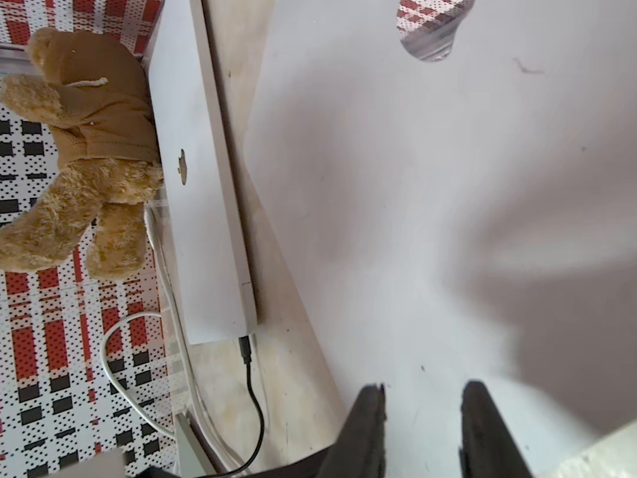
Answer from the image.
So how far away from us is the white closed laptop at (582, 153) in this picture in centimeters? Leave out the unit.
7.4
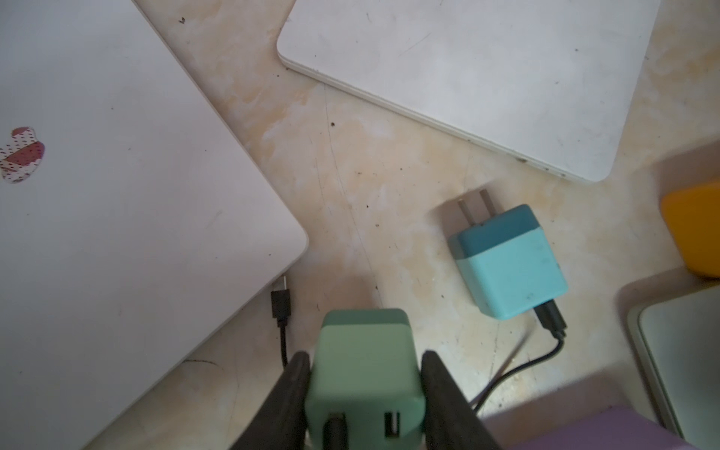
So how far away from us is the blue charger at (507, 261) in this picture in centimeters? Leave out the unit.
12.5
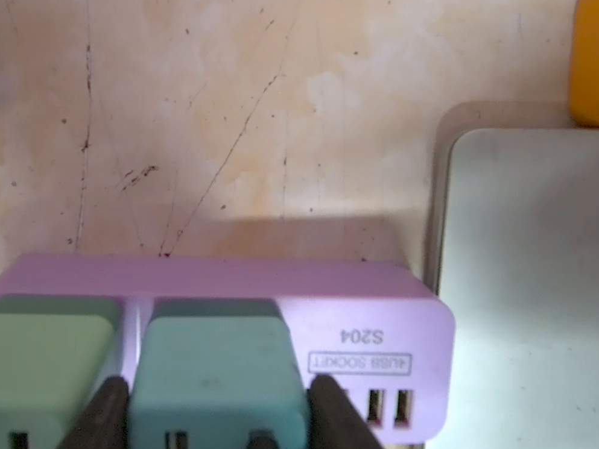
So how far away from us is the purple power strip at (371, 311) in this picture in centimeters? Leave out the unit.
14.2
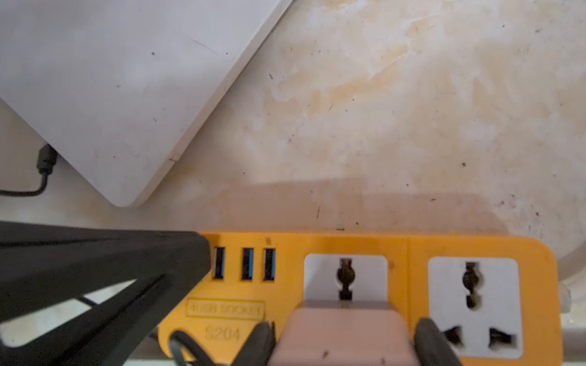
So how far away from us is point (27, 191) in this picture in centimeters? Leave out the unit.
20.5
